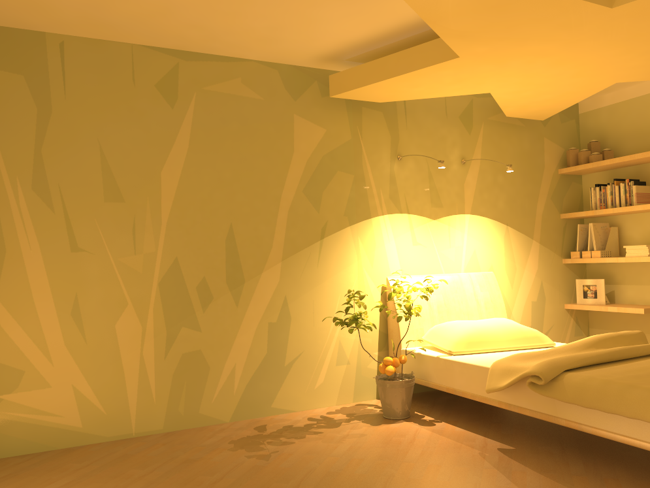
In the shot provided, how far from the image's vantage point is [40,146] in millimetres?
3321

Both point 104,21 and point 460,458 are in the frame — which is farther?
point 104,21

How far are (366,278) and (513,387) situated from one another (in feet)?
4.67

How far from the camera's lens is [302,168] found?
4052 mm

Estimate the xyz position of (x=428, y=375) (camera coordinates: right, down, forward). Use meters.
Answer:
(0.68, 0.86, 3.81)

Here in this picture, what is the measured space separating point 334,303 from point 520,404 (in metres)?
1.49

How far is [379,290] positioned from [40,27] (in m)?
2.75

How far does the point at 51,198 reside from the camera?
3.34m

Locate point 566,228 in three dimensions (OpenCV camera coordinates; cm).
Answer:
(216, -14, 519)

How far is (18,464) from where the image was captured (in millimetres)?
3056

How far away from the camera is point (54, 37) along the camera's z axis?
3.38m

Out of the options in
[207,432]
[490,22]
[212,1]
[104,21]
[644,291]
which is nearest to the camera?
[490,22]

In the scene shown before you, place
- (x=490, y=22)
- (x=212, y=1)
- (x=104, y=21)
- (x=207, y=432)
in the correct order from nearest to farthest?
(x=490, y=22) < (x=212, y=1) < (x=104, y=21) < (x=207, y=432)

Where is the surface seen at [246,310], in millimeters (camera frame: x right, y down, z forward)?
(-518, 440, 3825)

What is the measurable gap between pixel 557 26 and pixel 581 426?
6.44 ft

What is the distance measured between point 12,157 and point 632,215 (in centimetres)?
463

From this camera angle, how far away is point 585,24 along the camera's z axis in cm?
290

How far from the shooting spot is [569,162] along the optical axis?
510 centimetres

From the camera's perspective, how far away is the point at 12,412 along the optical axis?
320cm

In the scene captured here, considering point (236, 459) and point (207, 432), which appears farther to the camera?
point (207, 432)

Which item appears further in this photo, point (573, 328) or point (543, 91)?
point (573, 328)

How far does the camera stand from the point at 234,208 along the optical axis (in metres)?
3.82

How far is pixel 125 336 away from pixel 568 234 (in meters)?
3.84
